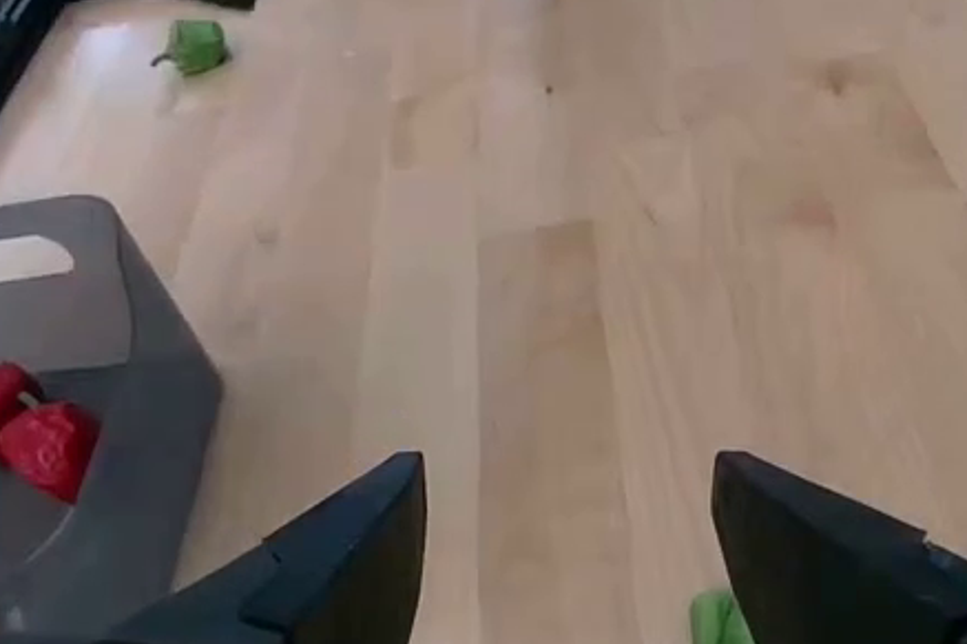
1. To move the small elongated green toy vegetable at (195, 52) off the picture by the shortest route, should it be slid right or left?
left
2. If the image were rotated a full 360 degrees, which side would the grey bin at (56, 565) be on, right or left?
left
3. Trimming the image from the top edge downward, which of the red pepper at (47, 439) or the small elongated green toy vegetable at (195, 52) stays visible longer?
the red pepper
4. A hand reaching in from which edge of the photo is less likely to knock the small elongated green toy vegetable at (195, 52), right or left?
right
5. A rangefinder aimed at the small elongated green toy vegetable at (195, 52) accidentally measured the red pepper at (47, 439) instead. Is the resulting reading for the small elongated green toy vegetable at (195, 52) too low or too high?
too low
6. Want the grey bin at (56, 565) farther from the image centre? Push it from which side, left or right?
right
